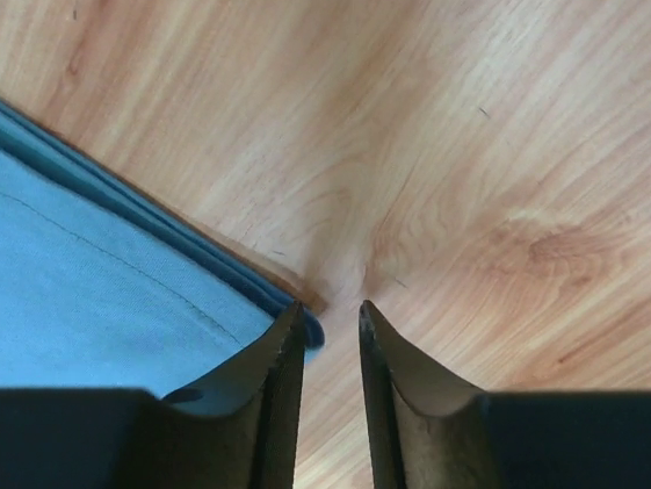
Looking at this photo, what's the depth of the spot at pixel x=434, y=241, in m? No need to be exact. It's about 0.14 m away.
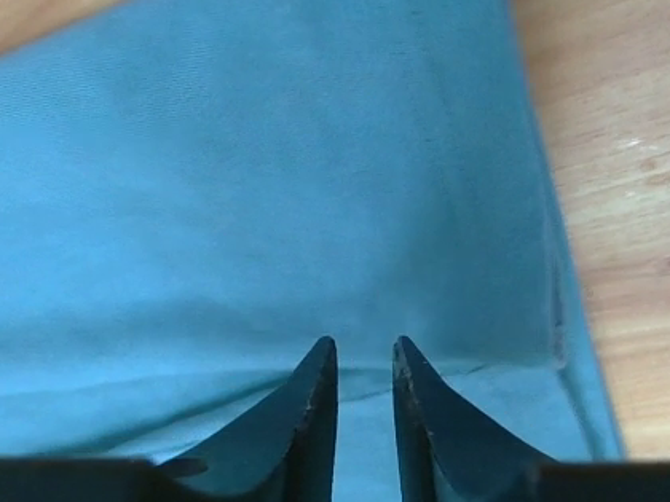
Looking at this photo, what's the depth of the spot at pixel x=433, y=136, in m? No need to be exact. It's about 0.14 m away.
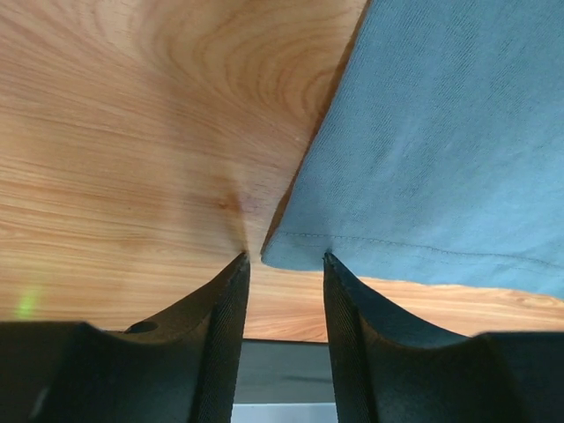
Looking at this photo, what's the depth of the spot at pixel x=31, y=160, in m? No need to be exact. It's about 0.10 m away.
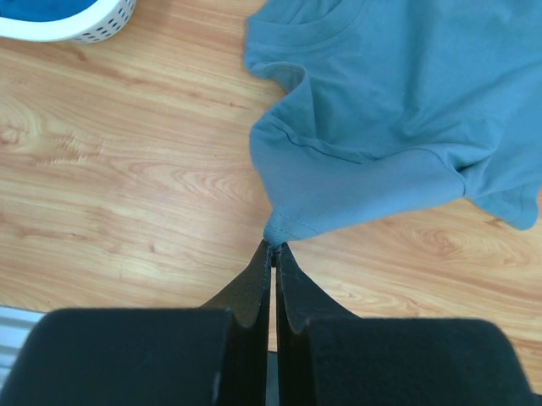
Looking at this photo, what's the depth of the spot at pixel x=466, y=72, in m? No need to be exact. It's about 0.33 m away.
